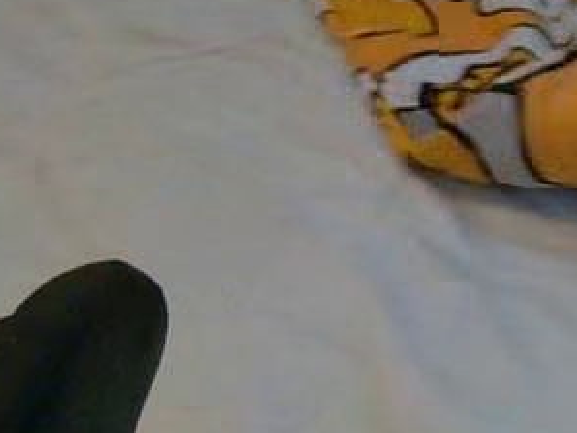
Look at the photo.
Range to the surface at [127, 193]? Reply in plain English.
0.507 m or so.
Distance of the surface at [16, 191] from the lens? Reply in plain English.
Around 0.521 m.
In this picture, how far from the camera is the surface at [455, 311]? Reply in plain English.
About 0.390 m from the camera.
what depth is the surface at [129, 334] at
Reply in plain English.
Looks like 0.090 m.
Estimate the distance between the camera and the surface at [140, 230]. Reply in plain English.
The depth is 0.473 m.
